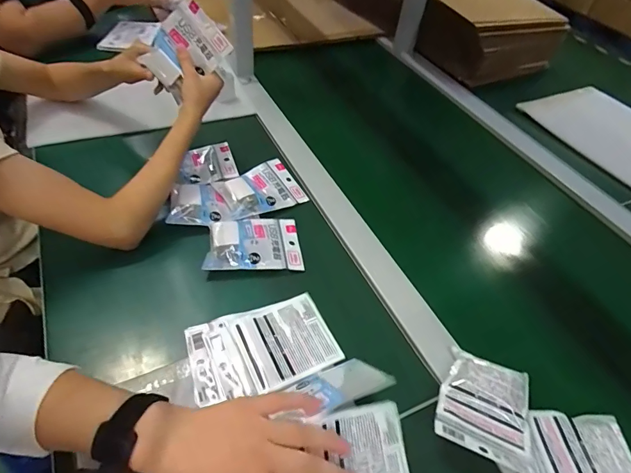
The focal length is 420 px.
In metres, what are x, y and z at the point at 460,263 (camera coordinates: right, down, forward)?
(0.392, 0.072, 1.137)

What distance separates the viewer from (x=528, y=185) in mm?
1034

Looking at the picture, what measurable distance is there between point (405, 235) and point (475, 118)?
1.135 feet

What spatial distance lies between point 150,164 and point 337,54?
63.3 cm

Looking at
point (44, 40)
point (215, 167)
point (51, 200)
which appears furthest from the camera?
point (44, 40)

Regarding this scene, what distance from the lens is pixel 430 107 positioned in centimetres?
100.4

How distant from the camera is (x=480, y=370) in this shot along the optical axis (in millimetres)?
478

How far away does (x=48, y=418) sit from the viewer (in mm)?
347

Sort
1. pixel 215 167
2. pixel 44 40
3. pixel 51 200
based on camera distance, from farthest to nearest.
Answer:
pixel 44 40 → pixel 215 167 → pixel 51 200

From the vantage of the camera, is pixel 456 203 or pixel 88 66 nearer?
pixel 88 66

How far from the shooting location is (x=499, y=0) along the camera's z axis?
3.588ft

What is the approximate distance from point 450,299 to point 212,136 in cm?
76.1

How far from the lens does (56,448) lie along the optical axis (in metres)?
0.37

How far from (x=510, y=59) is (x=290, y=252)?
763mm

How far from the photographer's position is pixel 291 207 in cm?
66.5

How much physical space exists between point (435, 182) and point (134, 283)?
771mm

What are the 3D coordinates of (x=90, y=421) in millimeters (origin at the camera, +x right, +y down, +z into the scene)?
(-193, 158, 357)

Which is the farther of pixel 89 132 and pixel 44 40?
pixel 44 40

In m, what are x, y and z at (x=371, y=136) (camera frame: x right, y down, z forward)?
(0.138, -0.249, 1.042)

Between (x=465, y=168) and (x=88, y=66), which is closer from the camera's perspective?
(x=88, y=66)

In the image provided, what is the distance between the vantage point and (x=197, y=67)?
0.63 meters

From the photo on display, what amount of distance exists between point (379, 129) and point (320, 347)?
2.243 feet

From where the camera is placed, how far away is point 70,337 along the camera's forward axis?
63.6 centimetres
